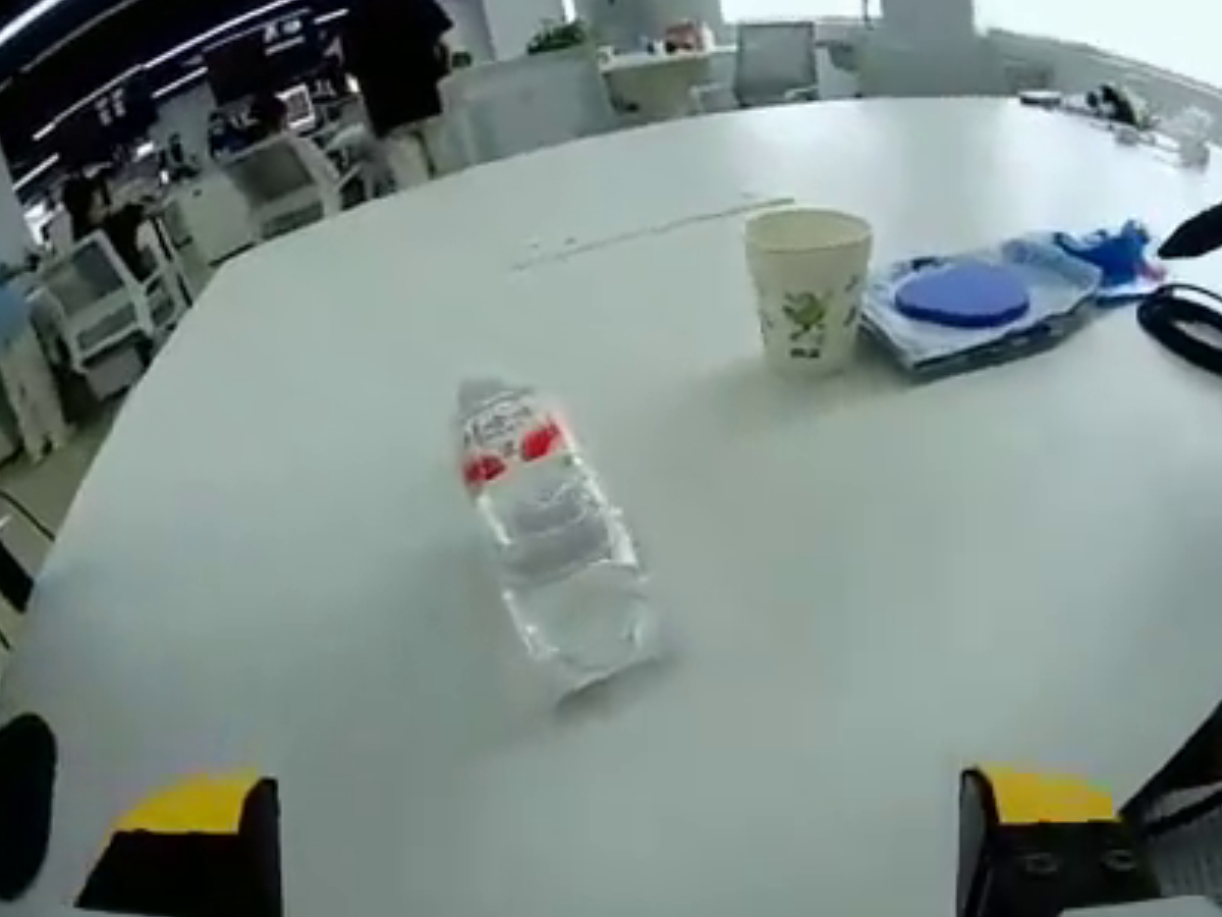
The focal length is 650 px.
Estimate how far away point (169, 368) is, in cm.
58.6
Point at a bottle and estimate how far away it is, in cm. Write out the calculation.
Location: (569, 567)
Edge pixels: (491, 547), (612, 503)
Size in the image = √((612 - 491)² + (547 - 503)²) = 129 px
True size ≈ 4.6 cm
Distance = focal length · true size / size in the image = 650 · 4.6 / 129 = 23.2 cm
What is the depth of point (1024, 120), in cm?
93.4
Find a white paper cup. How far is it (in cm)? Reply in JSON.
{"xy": [804, 252], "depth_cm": 29.3}
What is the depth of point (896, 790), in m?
0.17
